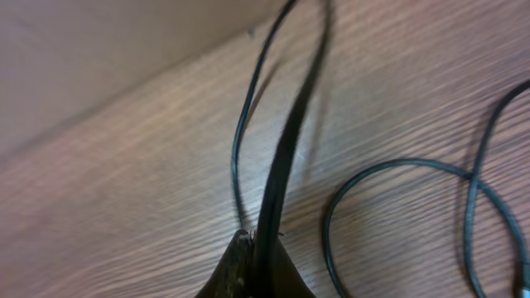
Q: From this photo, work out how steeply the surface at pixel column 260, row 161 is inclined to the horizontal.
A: 0°
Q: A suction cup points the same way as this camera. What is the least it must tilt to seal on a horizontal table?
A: 13°
